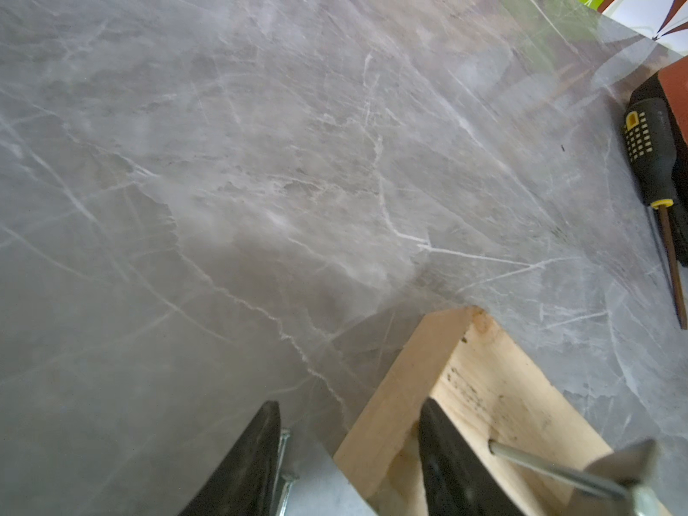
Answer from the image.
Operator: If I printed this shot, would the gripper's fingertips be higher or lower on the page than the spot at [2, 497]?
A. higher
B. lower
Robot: A. higher
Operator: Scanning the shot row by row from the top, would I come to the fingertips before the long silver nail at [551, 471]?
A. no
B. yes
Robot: B. yes
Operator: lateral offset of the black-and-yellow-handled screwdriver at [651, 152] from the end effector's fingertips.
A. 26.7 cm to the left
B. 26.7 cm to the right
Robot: B. 26.7 cm to the right
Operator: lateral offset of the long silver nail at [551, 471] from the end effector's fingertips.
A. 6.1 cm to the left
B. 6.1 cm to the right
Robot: B. 6.1 cm to the right
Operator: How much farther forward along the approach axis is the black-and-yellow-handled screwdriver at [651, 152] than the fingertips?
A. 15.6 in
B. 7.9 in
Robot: B. 7.9 in
